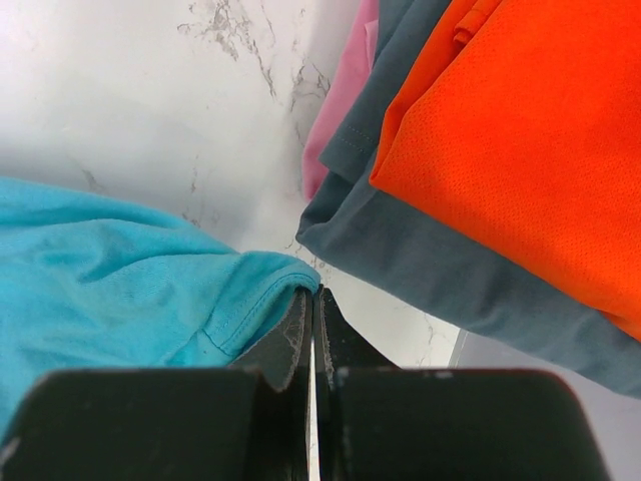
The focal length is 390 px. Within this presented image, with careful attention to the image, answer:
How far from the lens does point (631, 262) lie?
0.15m

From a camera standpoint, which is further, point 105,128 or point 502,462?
point 105,128

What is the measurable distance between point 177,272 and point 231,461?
0.502 feet

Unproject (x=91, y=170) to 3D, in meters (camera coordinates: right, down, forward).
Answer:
(-0.112, -0.035, 0.191)

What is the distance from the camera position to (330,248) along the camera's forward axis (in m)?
0.18

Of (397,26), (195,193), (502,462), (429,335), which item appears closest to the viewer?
(502,462)

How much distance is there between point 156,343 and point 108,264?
0.04 m

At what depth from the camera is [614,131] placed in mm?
158

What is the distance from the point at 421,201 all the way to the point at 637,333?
0.403ft

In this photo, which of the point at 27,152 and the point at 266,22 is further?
the point at 266,22

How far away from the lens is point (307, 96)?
0.24 m

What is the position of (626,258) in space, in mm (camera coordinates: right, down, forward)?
(121, 6, 152)

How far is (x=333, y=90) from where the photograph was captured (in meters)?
0.22

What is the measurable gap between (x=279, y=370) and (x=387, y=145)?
108 mm

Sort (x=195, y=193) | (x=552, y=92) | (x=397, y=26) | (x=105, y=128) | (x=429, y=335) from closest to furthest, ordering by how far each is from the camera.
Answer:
(x=552, y=92) < (x=397, y=26) < (x=105, y=128) < (x=195, y=193) < (x=429, y=335)

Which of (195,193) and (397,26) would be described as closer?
(397,26)

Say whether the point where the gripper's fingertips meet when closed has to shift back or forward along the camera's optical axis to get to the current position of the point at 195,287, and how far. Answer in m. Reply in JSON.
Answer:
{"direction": "forward", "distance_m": 0.021}

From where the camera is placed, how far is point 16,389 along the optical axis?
0.567ft

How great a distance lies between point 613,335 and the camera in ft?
0.63

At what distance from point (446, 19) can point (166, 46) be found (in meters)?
0.14

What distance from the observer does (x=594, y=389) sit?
29.5cm

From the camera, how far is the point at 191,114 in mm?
210

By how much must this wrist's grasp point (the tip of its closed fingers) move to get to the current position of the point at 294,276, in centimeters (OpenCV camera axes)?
(-0.7, -0.8, 0.0)

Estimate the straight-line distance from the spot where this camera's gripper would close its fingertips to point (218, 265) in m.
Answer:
0.05

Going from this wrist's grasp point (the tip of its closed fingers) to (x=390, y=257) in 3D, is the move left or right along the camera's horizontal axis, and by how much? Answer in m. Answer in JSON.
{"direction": "right", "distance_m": 0.035}

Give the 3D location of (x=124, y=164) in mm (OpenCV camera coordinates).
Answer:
(-99, -39, 198)

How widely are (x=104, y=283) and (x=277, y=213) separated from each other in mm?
105
